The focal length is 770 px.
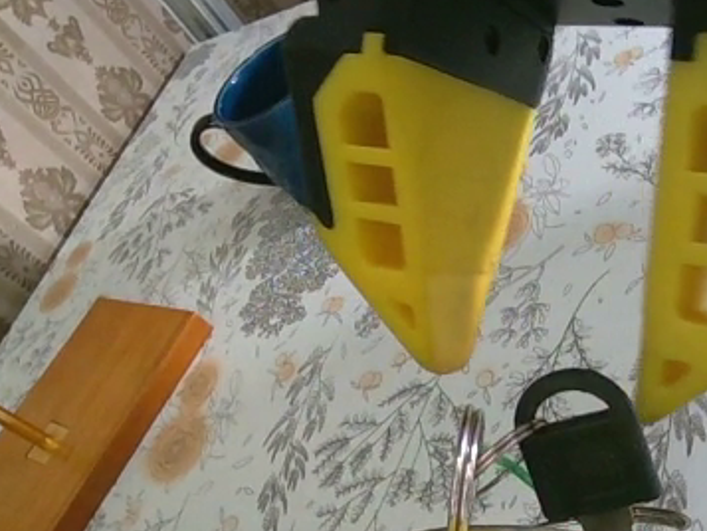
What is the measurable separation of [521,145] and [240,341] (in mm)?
339

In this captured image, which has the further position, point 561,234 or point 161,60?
point 161,60

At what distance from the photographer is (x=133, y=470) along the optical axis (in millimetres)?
461

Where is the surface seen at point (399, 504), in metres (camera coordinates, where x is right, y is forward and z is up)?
(0.021, 0.340, -0.106)

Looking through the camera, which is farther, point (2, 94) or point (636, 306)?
point (2, 94)

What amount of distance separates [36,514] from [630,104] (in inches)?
16.13

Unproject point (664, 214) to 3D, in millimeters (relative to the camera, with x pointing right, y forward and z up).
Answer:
(46, 110, 8)

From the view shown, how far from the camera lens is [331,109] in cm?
14.0

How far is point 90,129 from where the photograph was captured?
0.780m

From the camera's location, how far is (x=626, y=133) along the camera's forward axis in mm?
409

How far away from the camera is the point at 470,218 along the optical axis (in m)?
0.154

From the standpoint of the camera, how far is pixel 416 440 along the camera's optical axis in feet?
1.168

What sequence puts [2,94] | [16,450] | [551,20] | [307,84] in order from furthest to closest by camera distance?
[2,94] > [16,450] > [551,20] > [307,84]

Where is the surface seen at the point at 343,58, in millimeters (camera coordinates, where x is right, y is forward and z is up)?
(-1, 135, 35)

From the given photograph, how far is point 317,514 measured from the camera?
1.188 feet

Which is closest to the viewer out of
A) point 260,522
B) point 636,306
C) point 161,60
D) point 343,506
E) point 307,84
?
point 307,84

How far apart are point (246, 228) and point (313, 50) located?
43.1cm

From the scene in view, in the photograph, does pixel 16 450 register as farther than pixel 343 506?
Yes

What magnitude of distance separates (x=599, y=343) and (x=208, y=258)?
0.317 metres

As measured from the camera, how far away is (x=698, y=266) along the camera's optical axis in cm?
11.3

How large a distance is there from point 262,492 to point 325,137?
0.940 feet

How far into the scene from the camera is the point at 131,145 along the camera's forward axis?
78.3 centimetres

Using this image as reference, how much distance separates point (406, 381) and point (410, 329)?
241mm
